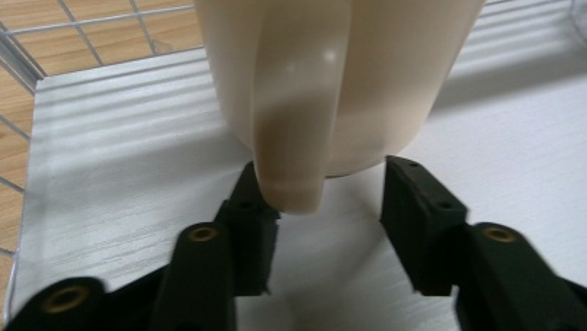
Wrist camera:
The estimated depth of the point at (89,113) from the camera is 13.1 cm.
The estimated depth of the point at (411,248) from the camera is 7.6 cm.
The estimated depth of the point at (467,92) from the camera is 13.6 cm.
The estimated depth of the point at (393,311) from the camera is 9.6 cm.
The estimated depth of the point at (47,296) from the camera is 5.4 cm.
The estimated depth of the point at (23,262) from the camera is 10.2 cm.
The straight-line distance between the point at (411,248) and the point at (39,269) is 11.4 cm.
